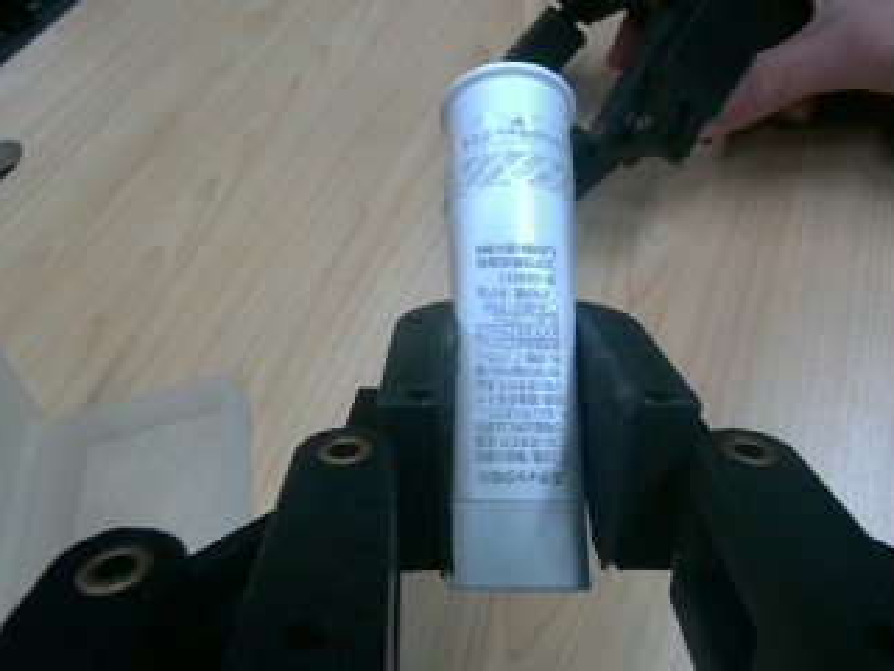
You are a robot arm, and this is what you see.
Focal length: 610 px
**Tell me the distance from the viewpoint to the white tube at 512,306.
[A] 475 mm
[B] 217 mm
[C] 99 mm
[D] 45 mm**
C

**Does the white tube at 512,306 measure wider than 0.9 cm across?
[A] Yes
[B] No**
A

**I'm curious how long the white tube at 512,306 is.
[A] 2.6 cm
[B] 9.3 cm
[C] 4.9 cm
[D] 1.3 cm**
B

